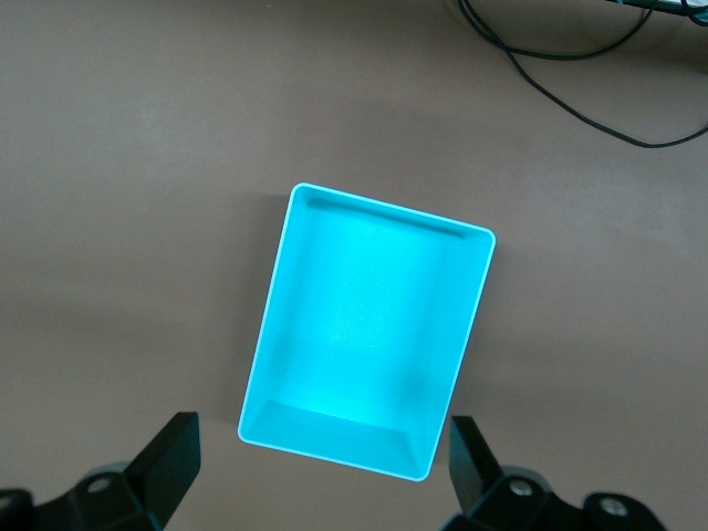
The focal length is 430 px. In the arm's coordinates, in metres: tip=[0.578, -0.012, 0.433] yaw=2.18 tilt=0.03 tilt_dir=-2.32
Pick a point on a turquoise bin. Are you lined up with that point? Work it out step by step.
Turquoise bin: at (377, 282)
Where the gripper would land: (347, 281)
Offset right in the picture ≈ 0.043 m
Offset up in the picture ≈ -0.002 m
Picture right, in the arm's axes = (cos(yaw), sin(yaw)) = (cos(2.18), sin(2.18)) = (-0.572, 0.820)
Picture up, in the arm's axes = (-sin(yaw), cos(yaw)) = (-0.820, -0.572)
Move = offset right × picture right + offset up × picture up = 0.043 × (-0.572, 0.820) + (-0.002) × (-0.820, -0.572) = (-0.023, 0.036) m
Goal = tip + move = (0.578, -0.012) + (-0.023, 0.036) = (0.555, 0.024) m
Distance to move = √((-0.023)² + 0.036²) = 0.043 m
Lined up (within 0.02 m)? 0.043 ≥ 0.02, so no
